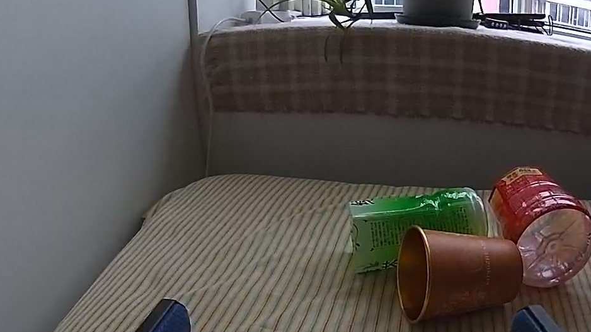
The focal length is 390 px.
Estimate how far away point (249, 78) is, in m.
0.560
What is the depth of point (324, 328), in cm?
27.4
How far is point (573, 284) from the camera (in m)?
0.306
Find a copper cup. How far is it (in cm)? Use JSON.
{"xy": [447, 273], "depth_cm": 24.8}
